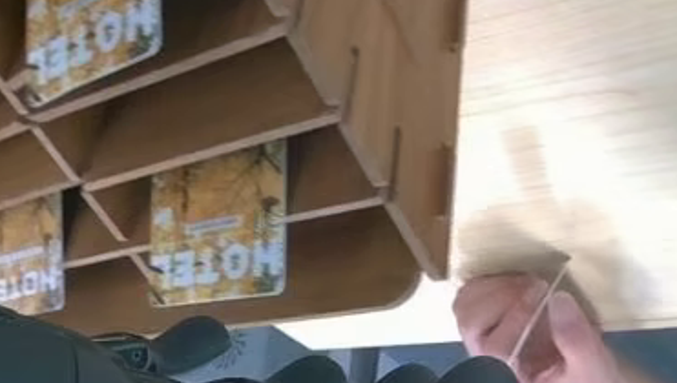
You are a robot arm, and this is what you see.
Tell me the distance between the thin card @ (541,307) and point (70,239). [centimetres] They're about 30.5 cm apart.
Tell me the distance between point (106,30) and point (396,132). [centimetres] They're about 8.0 cm apart.
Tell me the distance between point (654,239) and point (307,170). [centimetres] They're about 30.5 cm apart.
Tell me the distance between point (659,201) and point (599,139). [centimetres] They're about 6.7 cm apart.
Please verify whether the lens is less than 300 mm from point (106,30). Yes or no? yes
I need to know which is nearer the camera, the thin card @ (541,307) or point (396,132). Closer: point (396,132)
